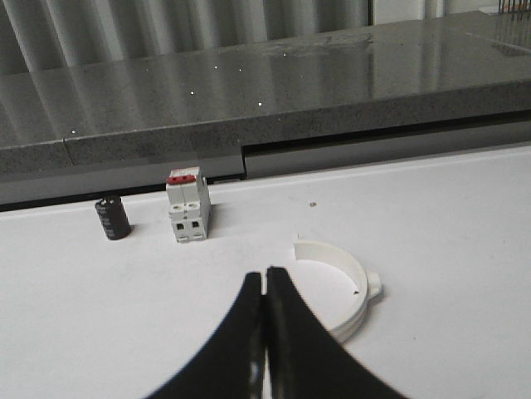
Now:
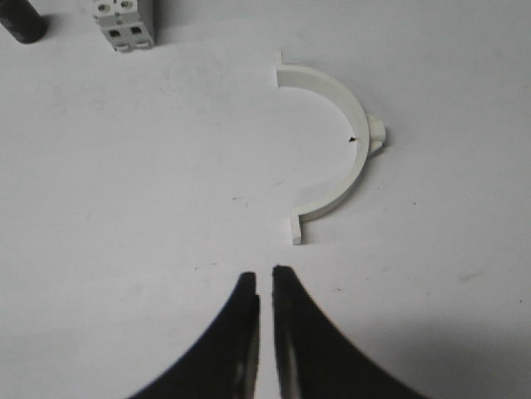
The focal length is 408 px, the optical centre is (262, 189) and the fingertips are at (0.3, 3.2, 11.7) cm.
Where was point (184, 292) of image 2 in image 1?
out of view
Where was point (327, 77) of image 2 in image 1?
[332, 246]
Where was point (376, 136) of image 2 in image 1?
[373, 283]
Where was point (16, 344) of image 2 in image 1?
out of view
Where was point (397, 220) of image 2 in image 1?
[398, 351]
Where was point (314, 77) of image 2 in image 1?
[321, 246]
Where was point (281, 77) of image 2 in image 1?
[298, 251]
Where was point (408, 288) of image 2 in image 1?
out of view
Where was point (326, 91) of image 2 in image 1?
[333, 260]
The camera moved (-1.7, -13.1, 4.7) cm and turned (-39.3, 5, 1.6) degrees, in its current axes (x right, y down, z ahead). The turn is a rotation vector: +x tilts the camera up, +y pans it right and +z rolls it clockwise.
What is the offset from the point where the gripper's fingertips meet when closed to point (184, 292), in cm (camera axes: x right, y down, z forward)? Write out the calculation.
In image 1: out of view, so can't triangulate
Estimated depth: about 27.8 cm
Right of the camera = (x - centre x) * depth / focal length = (184 - 262) * 27.8 / 408 = -5.3 cm
Down from the camera = (y - centre y) * depth / focal length = (292 - 189) * 27.8 / 408 = 7.0 cm
From the fingertips = (right, down, depth) - fingertips = (-5.3, 7.0, 27.8) - (0.3, 3.2, 11.7) = (-5.6, 3.8, 16.1) cm
Between the fingers? no
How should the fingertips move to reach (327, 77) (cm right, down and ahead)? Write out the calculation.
In image 1: (332, 246)
Lens distortion: small
Corrected for the turn = (332, 246) rotated by (39.3, -5, -1.6) degrees = (300, -60)
Shift in y = -60 - 77 = -137 px
Pixels from centre = -60 - 189 = -249 px
Depth = (focal length * move down - pixels from centre * move ahead) / shift = (408 * (-13.1) - (-249) * 4.7) / (-137) = (-5344.8 - (-1170.3)) / (-137) = -4174.5 / (-137) = 30.5 cm
Right of the camera = (x - centre x) * depth / focal length = (327 - 262) * 30.5 / 408 = 4.9 cm
Down from the camera = (y - centre y) * depth / focal length = (77 - 189) * 30.5 / 408 = -8.4 cm
From the fingertips = (right, down, depth) - fingertips = (4.9, -8.4, 30.5) - (0.3, 3.2, 11.7) = (4.6, -11.6, 18.8) cm
Between the fingers? no
